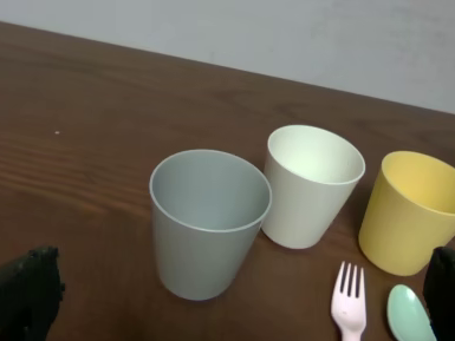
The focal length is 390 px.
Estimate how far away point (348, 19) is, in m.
0.555
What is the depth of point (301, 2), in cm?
54.9
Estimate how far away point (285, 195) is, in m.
0.285
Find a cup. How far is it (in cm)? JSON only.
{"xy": [209, 190], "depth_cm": 28.8}
